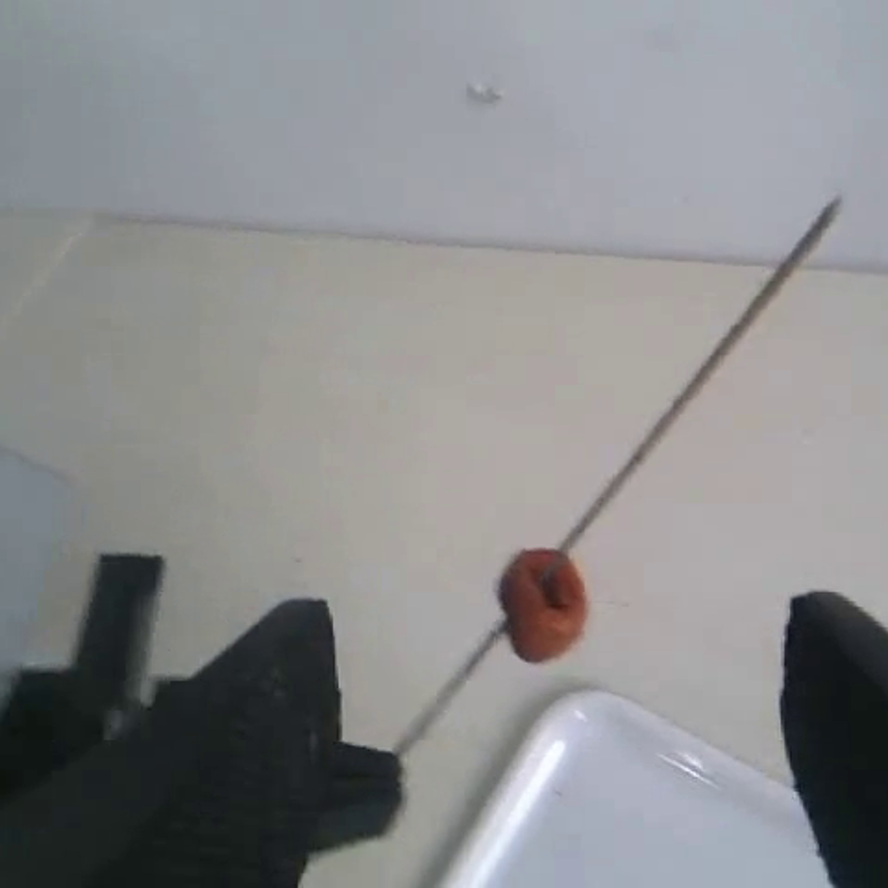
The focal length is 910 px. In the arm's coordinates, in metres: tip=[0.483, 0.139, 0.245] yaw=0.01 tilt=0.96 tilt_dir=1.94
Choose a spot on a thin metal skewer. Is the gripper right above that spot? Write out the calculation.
Thin metal skewer: at (790, 263)
Where the gripper would land: (875, 837)
Error right in the picture: about 0.002 m
Error up in the picture: about 0.269 m
Picture right, in the arm's axes = (cos(yaw), sin(yaw)) = (cos(0.01), sin(0.01)) = (1.000, 0.010)
Picture up, in the arm's axes = (-sin(yaw), cos(yaw)) = (-0.010, 1.000)
Move = error right * picture right + error up * picture up = 0.002 * (1.000, 0.010) + 0.269 * (-0.010, 1.000) = (-0.001, 0.269) m
New position = tip + move = (0.483, 0.139) + (-0.001, 0.269) = (0.482, 0.408) m
Distance to move = sqrt((-0.001)^2 + 0.269^2) = 0.269 m
Lined up (within 0.02 m)? 0.269 >= 0.02, so no
